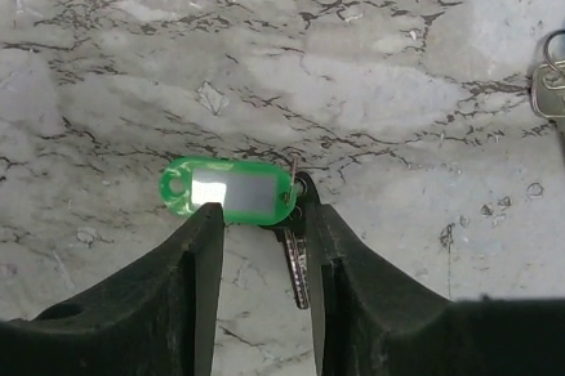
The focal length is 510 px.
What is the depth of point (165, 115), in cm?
17.8
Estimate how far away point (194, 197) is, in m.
0.180
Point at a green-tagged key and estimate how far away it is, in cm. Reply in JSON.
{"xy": [254, 193], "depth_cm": 17.9}
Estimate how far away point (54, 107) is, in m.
0.177
